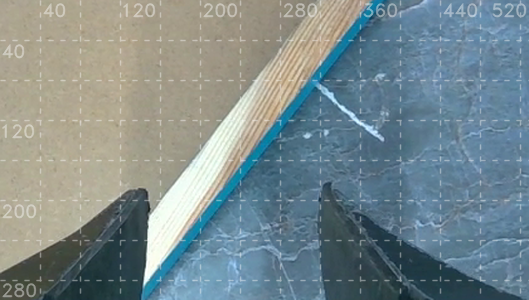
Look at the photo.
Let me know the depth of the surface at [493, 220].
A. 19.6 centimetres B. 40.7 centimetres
A
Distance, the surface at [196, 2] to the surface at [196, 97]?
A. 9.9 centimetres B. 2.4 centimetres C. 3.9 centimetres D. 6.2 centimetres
C
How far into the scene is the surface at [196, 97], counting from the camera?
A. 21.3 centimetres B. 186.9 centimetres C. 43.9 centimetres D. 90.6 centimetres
A
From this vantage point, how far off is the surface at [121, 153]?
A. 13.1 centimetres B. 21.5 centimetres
B
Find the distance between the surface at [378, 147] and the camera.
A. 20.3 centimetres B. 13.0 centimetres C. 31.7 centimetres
A
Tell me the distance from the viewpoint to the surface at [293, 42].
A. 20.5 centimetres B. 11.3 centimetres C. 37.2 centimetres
A
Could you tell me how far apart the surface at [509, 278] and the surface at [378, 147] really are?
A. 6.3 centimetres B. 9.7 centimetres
A
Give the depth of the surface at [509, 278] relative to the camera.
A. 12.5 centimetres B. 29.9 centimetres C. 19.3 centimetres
C
